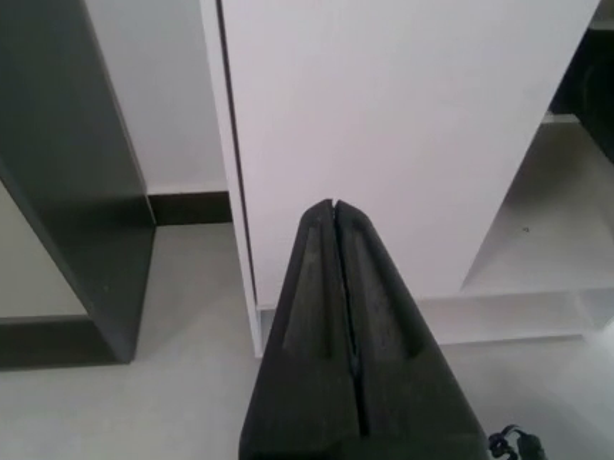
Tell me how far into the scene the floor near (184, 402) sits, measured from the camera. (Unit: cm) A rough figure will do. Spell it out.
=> Forty-eight centimetres.
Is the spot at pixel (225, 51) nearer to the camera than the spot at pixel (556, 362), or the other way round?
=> The spot at pixel (225, 51).
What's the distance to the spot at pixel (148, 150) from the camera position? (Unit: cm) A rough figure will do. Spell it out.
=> Fifty-five centimetres.
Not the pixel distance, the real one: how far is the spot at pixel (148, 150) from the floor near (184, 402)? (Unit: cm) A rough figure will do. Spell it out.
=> Twenty-nine centimetres.
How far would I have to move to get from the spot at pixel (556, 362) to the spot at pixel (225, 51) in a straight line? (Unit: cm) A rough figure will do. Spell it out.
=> Forty-nine centimetres.
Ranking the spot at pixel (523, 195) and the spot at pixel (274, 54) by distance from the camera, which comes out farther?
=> The spot at pixel (523, 195).
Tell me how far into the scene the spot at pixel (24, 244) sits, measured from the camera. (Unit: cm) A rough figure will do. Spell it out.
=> Thirty-four centimetres.
